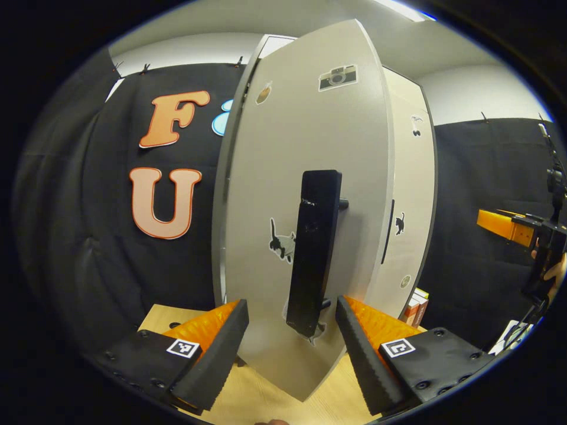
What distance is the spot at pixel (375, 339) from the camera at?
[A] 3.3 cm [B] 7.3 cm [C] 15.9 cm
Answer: B
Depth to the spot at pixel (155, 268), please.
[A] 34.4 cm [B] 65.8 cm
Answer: B
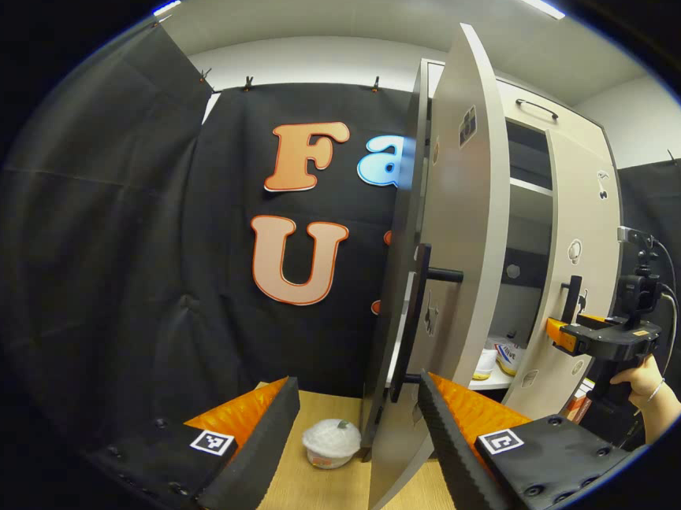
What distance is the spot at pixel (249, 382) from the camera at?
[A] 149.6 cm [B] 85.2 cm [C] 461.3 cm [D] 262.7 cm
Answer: B
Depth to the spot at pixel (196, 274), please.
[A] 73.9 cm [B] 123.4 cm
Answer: A
